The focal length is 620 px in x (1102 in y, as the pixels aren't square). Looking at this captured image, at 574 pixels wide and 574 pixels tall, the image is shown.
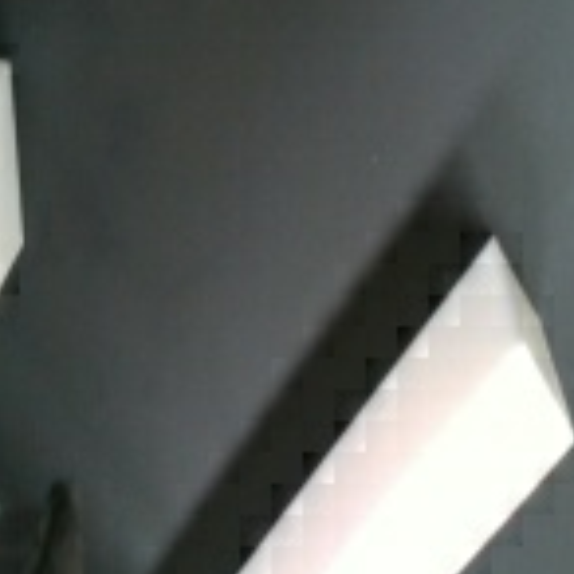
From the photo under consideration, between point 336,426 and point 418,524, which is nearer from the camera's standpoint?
point 418,524

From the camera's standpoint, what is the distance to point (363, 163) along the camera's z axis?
6.35 inches

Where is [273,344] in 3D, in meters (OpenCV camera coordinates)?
(-0.004, 0.009, 0.179)

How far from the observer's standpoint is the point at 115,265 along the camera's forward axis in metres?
0.175

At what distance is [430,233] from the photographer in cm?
16.6

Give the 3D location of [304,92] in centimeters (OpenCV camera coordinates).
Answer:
(0.5, -2.8, 15.7)

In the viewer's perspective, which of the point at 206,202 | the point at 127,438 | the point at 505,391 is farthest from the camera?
the point at 127,438

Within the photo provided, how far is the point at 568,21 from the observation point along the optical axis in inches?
5.79

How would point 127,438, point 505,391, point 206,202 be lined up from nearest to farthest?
1. point 505,391
2. point 206,202
3. point 127,438

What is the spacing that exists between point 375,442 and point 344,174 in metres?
0.042

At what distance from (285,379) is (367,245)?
1.34 inches

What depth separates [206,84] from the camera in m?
0.158

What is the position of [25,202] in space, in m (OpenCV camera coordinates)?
(-0.071, -0.013, 0.172)

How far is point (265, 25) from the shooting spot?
0.153 meters

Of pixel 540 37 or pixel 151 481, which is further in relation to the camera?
pixel 151 481

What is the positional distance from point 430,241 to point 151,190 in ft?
0.248

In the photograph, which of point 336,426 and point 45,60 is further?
point 336,426

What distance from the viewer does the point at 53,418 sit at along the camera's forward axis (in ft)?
0.629

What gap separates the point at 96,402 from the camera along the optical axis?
0.620 feet

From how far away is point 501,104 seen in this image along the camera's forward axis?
0.154 metres

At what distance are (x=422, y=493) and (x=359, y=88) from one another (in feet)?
0.193

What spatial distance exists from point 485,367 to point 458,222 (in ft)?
0.089

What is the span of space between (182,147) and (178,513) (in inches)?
2.76
